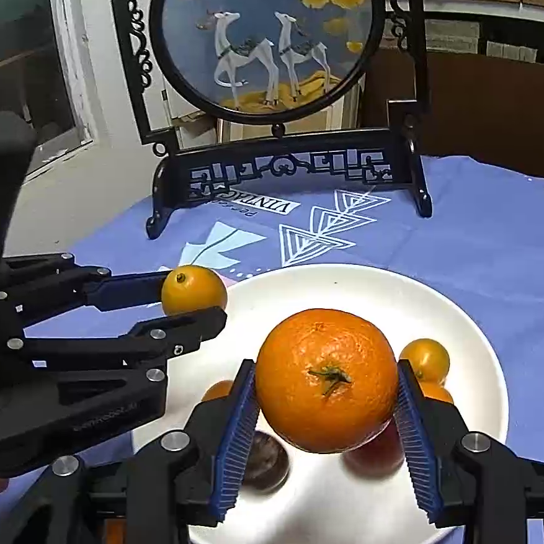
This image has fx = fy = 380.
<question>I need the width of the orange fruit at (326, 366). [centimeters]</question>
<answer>4.1 centimeters</answer>
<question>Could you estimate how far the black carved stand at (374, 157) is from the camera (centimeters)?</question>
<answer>51.1 centimeters</answer>
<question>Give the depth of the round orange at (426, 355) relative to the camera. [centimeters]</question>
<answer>24.3 centimeters</answer>
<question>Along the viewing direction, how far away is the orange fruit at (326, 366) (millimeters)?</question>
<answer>102 millimeters</answer>
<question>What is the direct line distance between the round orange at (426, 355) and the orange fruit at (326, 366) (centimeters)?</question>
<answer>15.8 centimeters</answer>
